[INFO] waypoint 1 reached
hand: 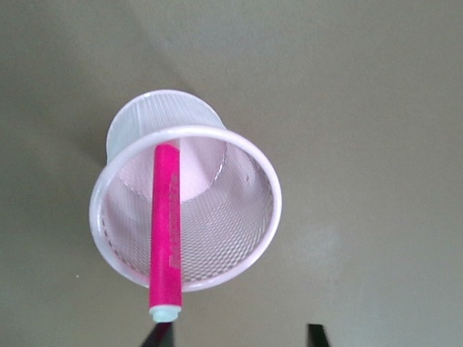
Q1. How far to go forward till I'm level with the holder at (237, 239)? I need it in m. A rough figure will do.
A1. 0.05

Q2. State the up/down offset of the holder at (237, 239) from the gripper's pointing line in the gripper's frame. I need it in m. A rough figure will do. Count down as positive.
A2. -0.04

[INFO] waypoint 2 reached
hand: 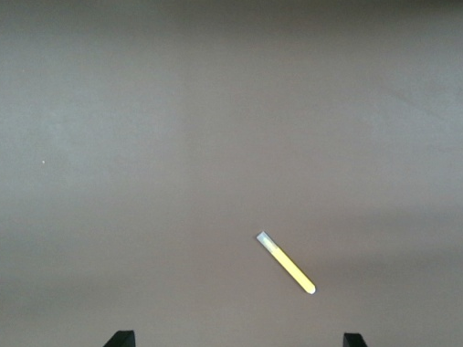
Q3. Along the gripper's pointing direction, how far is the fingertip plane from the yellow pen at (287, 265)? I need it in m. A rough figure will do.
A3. 0.41

